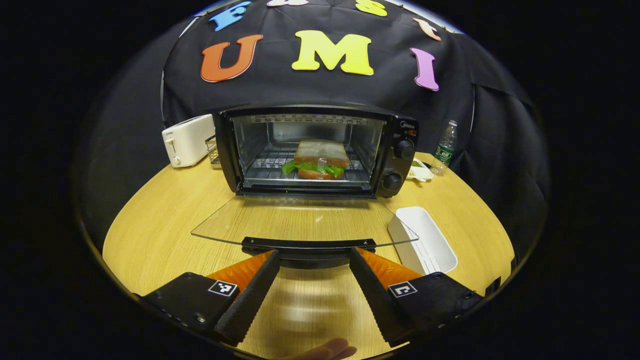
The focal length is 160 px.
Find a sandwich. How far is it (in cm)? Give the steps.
Pixel: (321, 159)
Endpoints: (293, 158), (349, 160)
Size in the image = sqrt((349 - 293)^2 + (160 - 158)^2) = 56 px
True size: about 9.6 cm
Distance from the camera = focal length * true size / size in the image = 160 * 9.6 / 56 = 27.4 cm
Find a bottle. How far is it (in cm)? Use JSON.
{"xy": [443, 155], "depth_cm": 36.6}
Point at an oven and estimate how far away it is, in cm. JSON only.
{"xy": [263, 133], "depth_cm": 36.0}
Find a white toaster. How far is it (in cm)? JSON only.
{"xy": [185, 136], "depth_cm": 32.8}
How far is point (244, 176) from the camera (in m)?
0.277
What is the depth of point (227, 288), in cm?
6.1
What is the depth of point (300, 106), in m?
0.188
